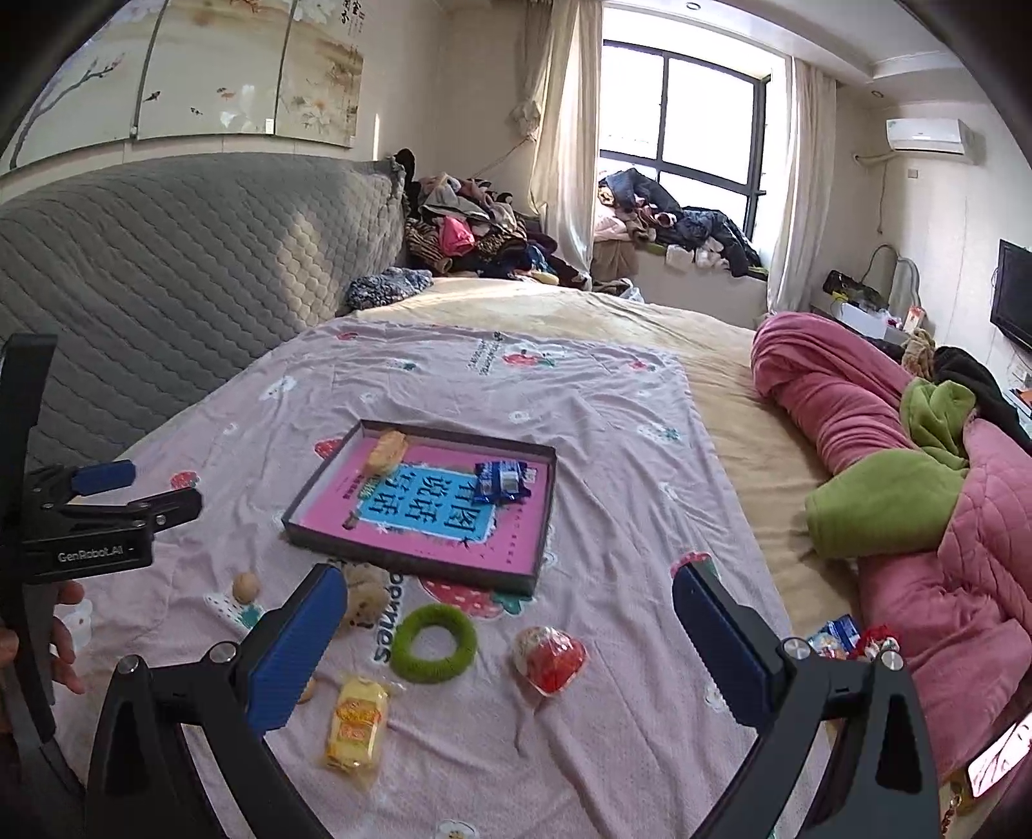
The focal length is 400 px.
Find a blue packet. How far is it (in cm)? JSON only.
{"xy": [500, 479], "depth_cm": 50.2}
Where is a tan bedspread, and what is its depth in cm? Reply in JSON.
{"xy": [772, 464], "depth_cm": 61.5}
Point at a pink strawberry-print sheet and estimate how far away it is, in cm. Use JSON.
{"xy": [636, 750], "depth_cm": 24.2}
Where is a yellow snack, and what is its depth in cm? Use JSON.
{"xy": [360, 715], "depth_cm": 23.7}
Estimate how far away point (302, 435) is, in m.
0.587
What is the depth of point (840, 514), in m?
0.392
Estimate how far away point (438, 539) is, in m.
0.445
